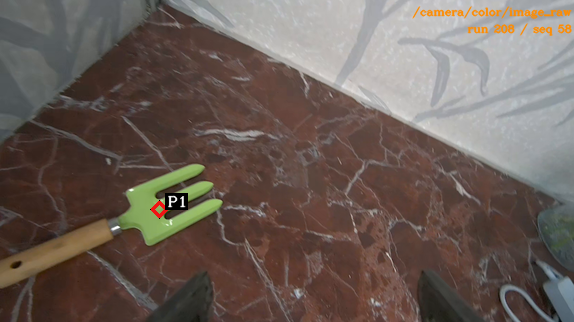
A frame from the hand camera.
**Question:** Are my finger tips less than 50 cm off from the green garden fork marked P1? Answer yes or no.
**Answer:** Yes.

